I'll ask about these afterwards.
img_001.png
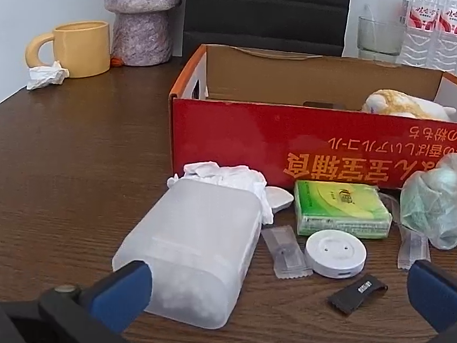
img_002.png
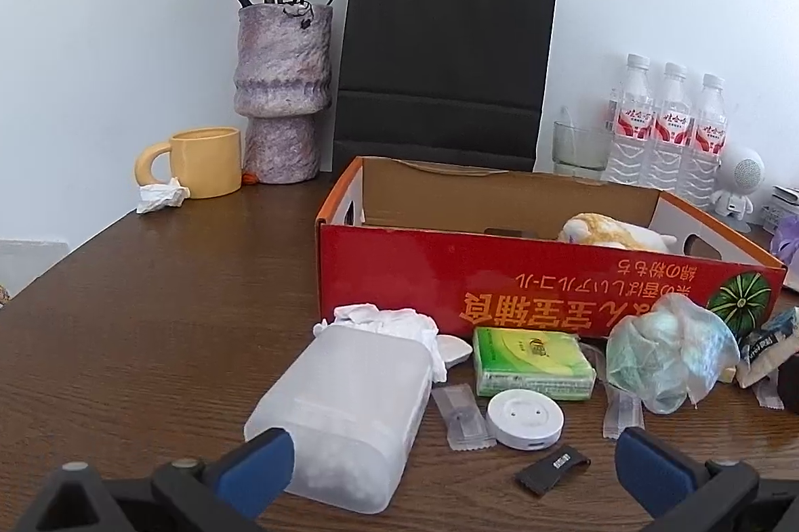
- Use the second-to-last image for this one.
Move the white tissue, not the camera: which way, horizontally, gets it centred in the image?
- Right.
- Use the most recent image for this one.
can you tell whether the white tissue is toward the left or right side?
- Left.
